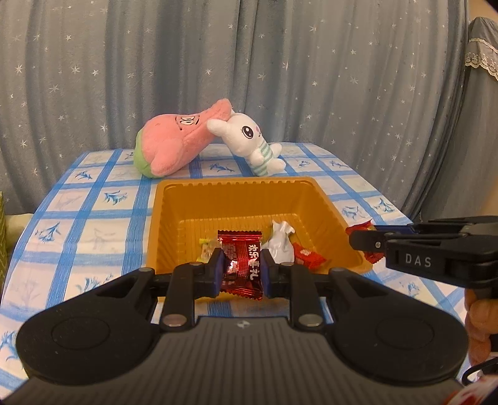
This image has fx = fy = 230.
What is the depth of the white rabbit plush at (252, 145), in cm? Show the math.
Physical span ≈ 15.7 cm
Endpoints: (227, 121), (280, 171)
Span in pixels = sqrt((280 - 227)^2 + (171 - 121)^2) = 73 px
Distance = focal length * physical span / span in pixels = 230 * 15.7 / 73 = 49.5 cm
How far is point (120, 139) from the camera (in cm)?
65.2
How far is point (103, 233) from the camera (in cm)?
33.5
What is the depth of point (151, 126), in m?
0.456
